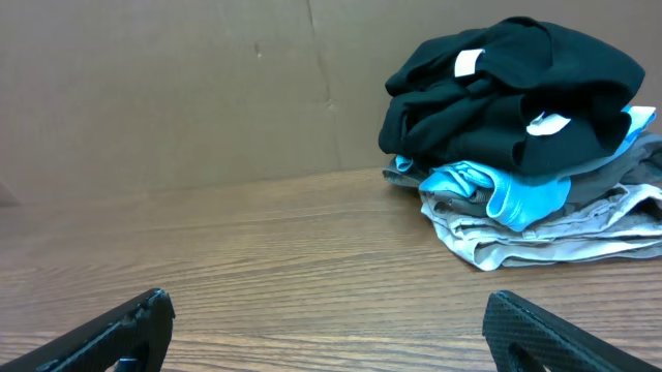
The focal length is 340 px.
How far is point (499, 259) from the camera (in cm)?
34.0
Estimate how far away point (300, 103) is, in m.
0.592
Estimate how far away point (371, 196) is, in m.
0.533
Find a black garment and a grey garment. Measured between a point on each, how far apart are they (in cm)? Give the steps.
Black garment: at (550, 70), depth ≈ 31.6 cm
Grey garment: at (635, 168), depth ≈ 34.8 cm
Gap across the image ≈ 14.4 cm
Depth gap = 34.8 - 31.6 = 3.2 cm
Straight-line distance = √(gap across the image² + depth gap²) = √(14.4² + 3.2²) = 14.8 cm
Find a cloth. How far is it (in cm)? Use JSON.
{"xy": [614, 227], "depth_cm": 32.0}
